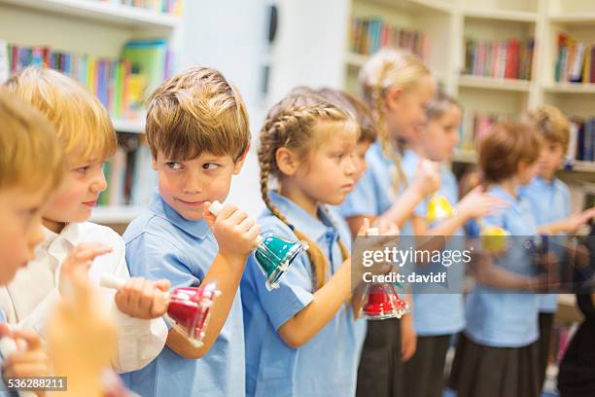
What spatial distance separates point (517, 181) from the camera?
2818mm

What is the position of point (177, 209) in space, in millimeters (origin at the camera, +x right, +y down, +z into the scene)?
(-222, 21, 1303)

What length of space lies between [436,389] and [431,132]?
0.99 metres

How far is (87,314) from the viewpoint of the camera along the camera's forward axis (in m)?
0.74

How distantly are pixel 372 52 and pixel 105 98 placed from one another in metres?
1.87

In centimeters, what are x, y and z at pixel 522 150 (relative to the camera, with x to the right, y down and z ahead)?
(89, -19, 279)

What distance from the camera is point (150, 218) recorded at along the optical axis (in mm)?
1290

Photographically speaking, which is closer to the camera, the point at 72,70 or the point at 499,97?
the point at 72,70

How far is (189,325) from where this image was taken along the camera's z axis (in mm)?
1006

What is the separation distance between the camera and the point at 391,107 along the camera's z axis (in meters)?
2.49

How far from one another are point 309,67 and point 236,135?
2.72m

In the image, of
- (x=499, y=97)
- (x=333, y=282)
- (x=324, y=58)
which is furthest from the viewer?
(x=499, y=97)

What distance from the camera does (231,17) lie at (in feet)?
12.3

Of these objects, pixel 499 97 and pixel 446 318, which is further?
pixel 499 97

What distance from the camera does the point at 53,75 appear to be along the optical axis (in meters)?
1.12

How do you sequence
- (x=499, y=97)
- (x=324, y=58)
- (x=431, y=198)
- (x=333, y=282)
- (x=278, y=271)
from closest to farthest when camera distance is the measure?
1. (x=278, y=271)
2. (x=333, y=282)
3. (x=431, y=198)
4. (x=324, y=58)
5. (x=499, y=97)

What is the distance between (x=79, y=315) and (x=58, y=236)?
0.40 meters

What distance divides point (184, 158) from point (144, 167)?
190cm

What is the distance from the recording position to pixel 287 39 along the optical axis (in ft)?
12.9

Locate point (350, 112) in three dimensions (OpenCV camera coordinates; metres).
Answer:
(0.13, -0.21, 1.72)

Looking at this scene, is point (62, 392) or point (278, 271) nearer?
point (62, 392)

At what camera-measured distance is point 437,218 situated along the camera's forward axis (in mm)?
2529

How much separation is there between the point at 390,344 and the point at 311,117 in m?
0.95
